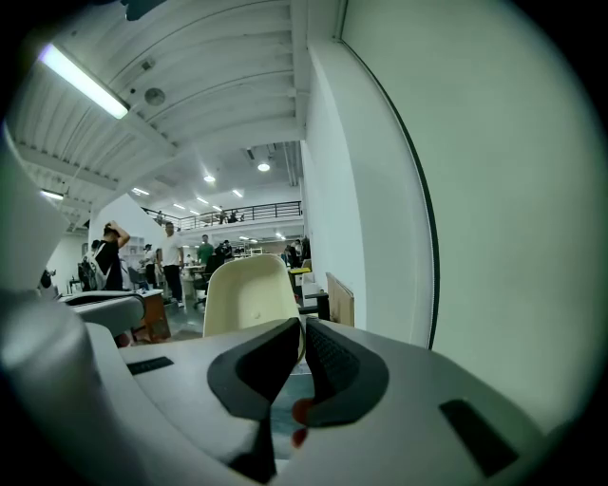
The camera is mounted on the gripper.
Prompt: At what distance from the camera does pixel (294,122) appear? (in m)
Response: I'd say 1.706 m.

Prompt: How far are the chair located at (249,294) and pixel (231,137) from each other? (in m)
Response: ~2.411 m

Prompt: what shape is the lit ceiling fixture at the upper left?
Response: long, straight bar

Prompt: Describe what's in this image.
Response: A fisheye wrist view shows black gripper fingers in front of a cream chair, with people standing in a large white workspace with a railed upper level behind.

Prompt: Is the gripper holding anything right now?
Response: No, the black gripper tips don't appear to be holding anything.

